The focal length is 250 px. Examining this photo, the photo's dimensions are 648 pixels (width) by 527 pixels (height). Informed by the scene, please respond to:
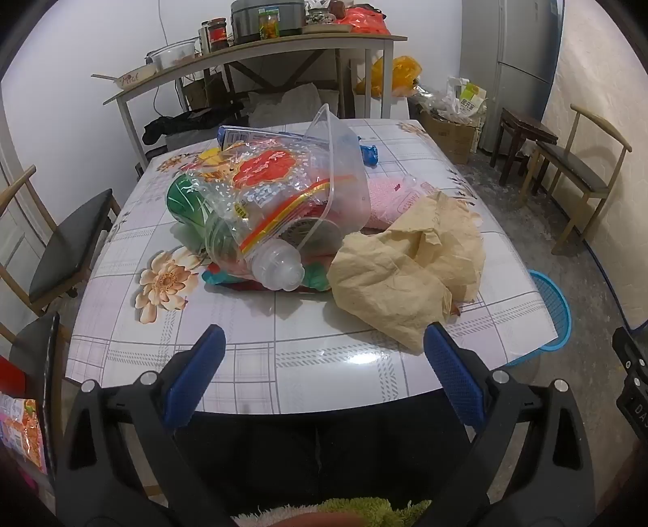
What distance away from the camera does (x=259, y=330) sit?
0.22m

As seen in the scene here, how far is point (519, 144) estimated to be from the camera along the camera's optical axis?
0.98 m

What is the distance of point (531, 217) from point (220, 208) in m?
1.50

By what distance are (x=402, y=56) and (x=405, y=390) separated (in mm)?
2081

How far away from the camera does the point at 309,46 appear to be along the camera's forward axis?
1.934 ft

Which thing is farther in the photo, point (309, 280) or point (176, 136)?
point (176, 136)

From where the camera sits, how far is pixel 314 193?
0.656ft

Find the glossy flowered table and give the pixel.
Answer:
[251,365]

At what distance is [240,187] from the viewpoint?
0.22 meters

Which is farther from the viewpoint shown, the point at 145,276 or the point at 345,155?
the point at 145,276

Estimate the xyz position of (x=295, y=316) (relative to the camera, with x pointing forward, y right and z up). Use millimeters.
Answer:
(226, -29, -53)

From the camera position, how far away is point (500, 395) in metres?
0.05

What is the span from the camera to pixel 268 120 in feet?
3.69

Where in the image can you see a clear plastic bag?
(280,195)

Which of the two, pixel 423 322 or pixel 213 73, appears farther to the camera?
pixel 213 73

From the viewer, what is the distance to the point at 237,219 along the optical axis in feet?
0.66

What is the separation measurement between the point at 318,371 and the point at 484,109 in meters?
1.93

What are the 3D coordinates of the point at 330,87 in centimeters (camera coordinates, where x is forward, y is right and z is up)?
(130.3, 2.5, 108.2)

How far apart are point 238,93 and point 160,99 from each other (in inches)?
26.16
